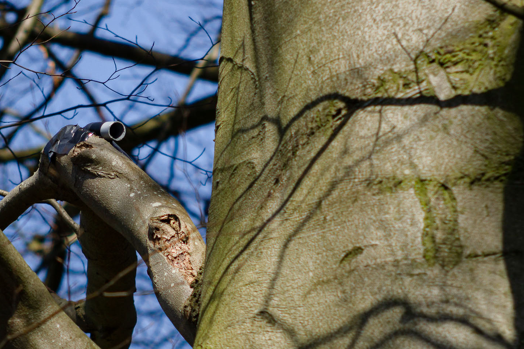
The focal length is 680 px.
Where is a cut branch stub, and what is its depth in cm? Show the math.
Location: (134, 216)
Opposite edges: (62, 128), (193, 337)
Size in the image = √((193 - 62)² + (337 - 128)²) = 247 px
Physical size ≈ 48.6 cm
Distance from the camera = focal length · physical size / size in the image = 680 · 48.6 / 247 = 133.8 cm
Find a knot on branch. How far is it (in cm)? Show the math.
Location: (172, 243)
Opposite edges: (158, 216), (192, 281)
Size in the image = √((192 - 158)² + (281 - 216)²) = 73 px
Physical size ≈ 13.8 cm
Distance from the camera = focal length · physical size / size in the image = 680 · 13.8 / 73 = 128.5 cm
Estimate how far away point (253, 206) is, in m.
1.052
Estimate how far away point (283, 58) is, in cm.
109.0
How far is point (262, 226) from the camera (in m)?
1.023
